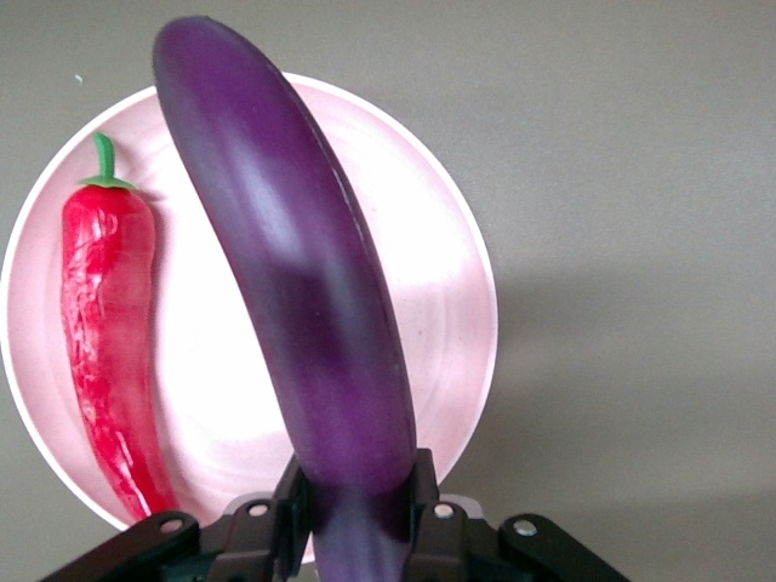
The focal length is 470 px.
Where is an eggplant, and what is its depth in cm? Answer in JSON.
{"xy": [268, 176], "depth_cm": 10.3}
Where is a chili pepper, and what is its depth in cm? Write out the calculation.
Position in the image: (109, 233)
Edges: (97, 133), (126, 508)
Apparent size = sqrt((126 - 97)^2 + (508 - 133)^2) = 376 px
True size ≈ 14.9 cm
Distance from the camera = focal length * true size / apparent size = 470 * 14.9 / 376 = 18.6 cm
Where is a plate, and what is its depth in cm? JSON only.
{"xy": [224, 439], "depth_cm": 20.8}
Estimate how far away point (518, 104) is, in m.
0.199
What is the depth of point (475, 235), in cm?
17.8
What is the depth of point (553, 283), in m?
0.203
